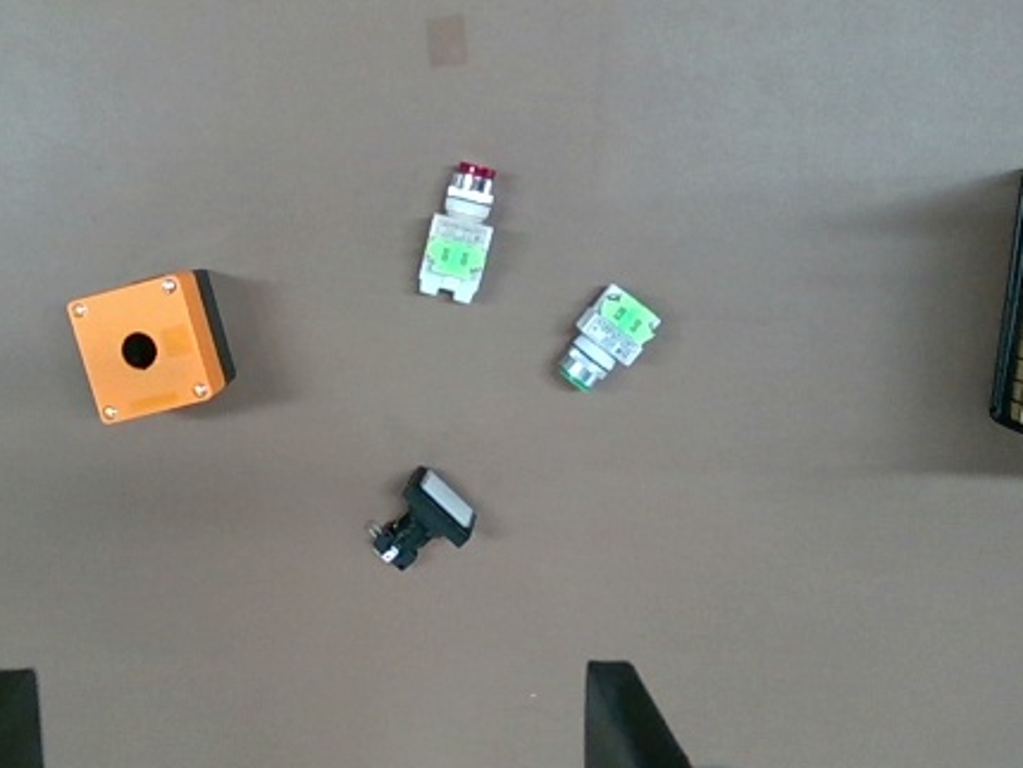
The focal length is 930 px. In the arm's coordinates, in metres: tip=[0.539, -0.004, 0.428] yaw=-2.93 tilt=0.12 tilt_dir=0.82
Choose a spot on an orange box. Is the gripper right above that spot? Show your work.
Orange box: at (149, 337)
Spot straight below the gripper: (426, 328)
Error right in the image: about -0.165 m
Error up in the image: about 0.004 m
Image right, in the arm's axes = (cos(yaw), sin(yaw)) = (cos(-2.93), sin(-2.93)) = (-0.978, -0.210)
Image up, in the arm's axes = (-sin(yaw), cos(yaw)) = (0.210, -0.978)
Move = error right * image right + error up * image up = -0.165 * (-0.978, -0.210) + 0.004 * (0.210, -0.978) = (0.162, 0.031) m
Goal = tip + move = (0.539, -0.004) + (0.162, 0.031) = (0.701, 0.027) m
Length of the move = sqrt(0.162^2 + 0.031^2) = 0.165 m
Lined up (within 0.02 m)? 0.165 >= 0.02, so no
